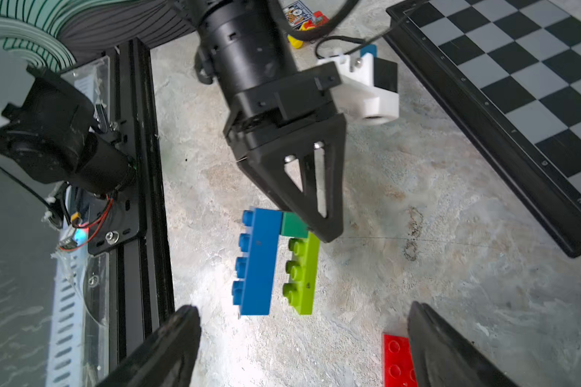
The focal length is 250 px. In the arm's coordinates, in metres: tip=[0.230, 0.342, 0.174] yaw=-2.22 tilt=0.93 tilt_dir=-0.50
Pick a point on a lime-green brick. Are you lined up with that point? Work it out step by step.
Lime-green brick: pixel (300, 267)
Going straight down, the gripper lands at: (332, 312)
Offset right in the picture ~ -0.013 m
Offset up in the picture ~ 0.027 m
Picture right, in the arm's axes = (cos(yaw), sin(yaw)) = (cos(-2.22), sin(-2.22)) = (-0.605, -0.797)
Picture up, in the arm's axes = (-sin(yaw), cos(yaw)) = (0.797, -0.605)
Move = offset right * picture right + offset up * picture up = -0.013 * (-0.605, -0.797) + 0.027 * (0.797, -0.605) = (0.029, -0.006) m
New position = tip + move = (0.230, 0.342) + (0.029, -0.006) = (0.259, 0.336) m
Length of the move = sqrt(0.029**2 + (-0.006)**2) = 0.030 m
Lined up (within 0.02 m)? 0.030 >= 0.02, so no
